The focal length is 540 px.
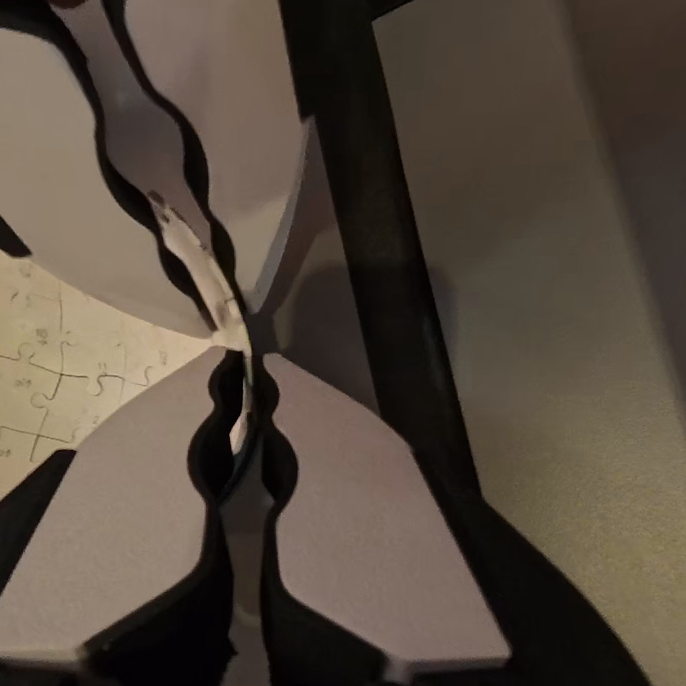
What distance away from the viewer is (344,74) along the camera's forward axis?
19.5 cm

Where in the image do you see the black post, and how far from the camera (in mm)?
(374, 245), 183 mm

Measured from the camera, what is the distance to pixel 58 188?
10.0 cm

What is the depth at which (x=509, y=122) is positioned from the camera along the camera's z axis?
0.178 metres

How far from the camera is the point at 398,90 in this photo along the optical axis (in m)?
0.189

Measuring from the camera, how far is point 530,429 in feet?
0.530

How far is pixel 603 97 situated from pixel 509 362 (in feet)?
0.248

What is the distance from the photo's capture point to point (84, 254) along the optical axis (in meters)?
0.111

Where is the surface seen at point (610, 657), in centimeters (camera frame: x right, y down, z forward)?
(3.1, 3.7, 6.6)

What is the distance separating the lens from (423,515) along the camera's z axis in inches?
3.28

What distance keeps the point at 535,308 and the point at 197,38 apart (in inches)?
4.46

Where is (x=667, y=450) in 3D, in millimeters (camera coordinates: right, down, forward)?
(80, 29, 153)

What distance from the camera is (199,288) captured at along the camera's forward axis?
131 millimetres
